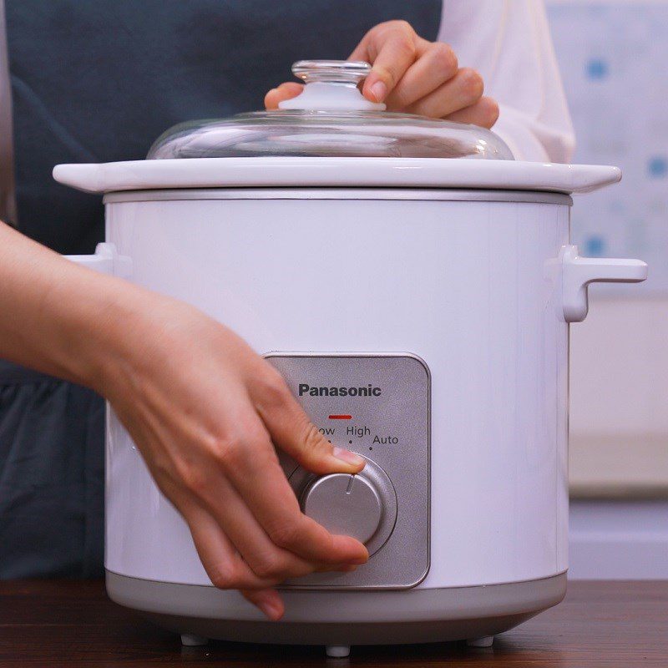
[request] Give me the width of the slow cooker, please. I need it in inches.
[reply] 12.2
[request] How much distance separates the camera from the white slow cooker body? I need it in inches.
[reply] 31.2
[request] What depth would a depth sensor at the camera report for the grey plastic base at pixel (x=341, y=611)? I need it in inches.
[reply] 31.4
